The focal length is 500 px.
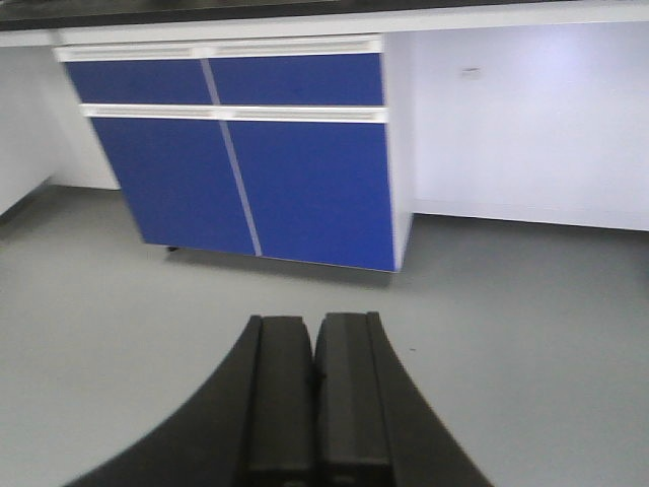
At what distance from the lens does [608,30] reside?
1114 millimetres

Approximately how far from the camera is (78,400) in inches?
47.04

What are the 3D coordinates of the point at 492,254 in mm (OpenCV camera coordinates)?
(500, 88, 1412)

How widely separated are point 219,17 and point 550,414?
1.03 m

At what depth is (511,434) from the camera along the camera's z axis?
38.83 inches

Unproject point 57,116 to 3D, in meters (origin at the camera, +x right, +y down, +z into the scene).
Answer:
(-0.955, -0.397, 1.869)

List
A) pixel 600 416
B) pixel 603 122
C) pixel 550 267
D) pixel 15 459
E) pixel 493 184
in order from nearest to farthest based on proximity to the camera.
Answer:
1. pixel 600 416
2. pixel 15 459
3. pixel 603 122
4. pixel 550 267
5. pixel 493 184

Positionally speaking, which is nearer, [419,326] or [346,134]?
[346,134]

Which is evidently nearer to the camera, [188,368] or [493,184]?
[188,368]

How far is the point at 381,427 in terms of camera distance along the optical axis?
8.1 cm

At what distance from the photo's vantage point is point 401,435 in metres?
0.08

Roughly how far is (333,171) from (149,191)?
1.826 ft

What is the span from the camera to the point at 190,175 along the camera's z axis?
1.31 metres

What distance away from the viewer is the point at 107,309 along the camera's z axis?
4.777 feet

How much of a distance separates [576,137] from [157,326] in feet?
3.95

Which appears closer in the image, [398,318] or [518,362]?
[518,362]

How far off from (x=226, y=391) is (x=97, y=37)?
122.4cm

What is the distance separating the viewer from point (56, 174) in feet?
6.82

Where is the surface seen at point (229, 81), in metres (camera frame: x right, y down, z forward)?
(-0.186, -0.310, 1.098)

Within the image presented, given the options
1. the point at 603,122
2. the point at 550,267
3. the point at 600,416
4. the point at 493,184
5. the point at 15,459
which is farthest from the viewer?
the point at 493,184

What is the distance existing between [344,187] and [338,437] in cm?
110.5

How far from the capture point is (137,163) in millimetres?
1345

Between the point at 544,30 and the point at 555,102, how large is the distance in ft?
0.60
